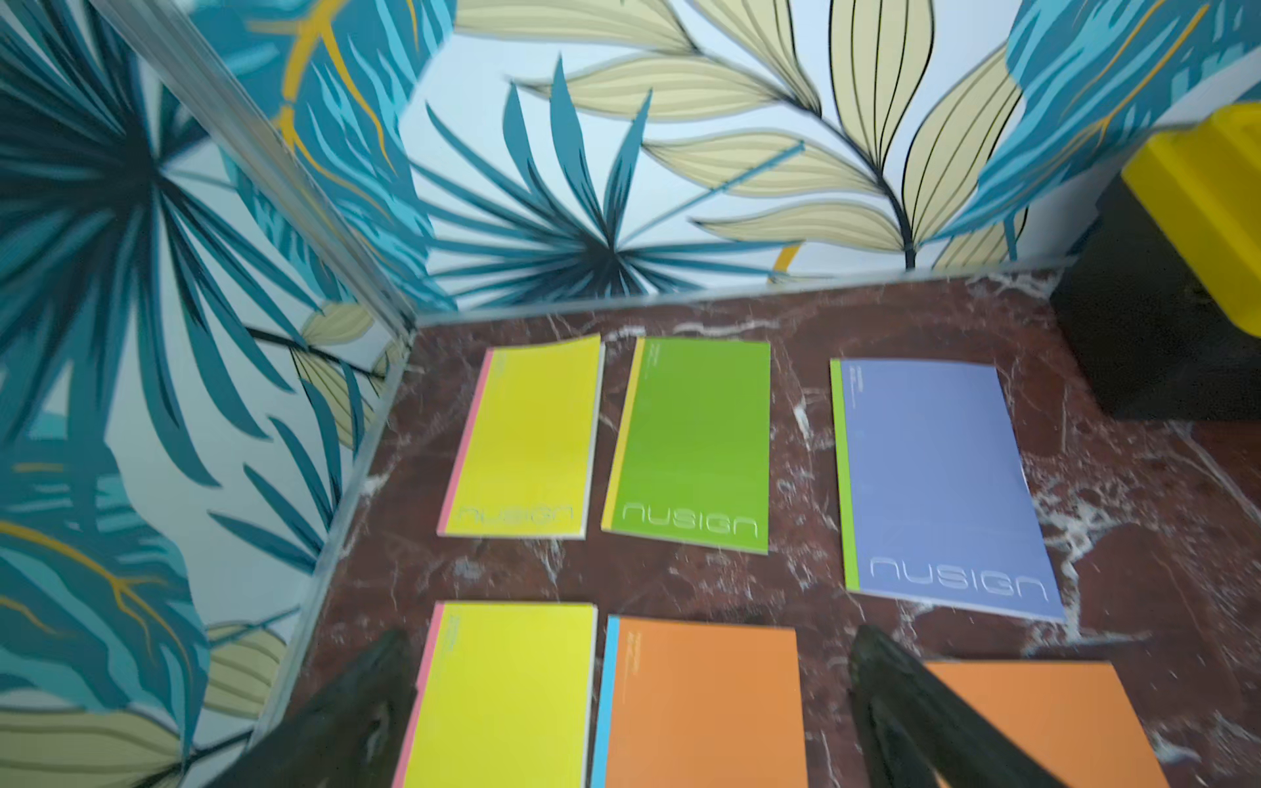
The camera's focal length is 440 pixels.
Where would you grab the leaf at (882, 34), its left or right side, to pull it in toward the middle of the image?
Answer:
left
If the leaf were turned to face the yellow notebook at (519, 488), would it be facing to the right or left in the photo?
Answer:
left
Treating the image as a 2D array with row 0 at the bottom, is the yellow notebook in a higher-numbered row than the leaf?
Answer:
no
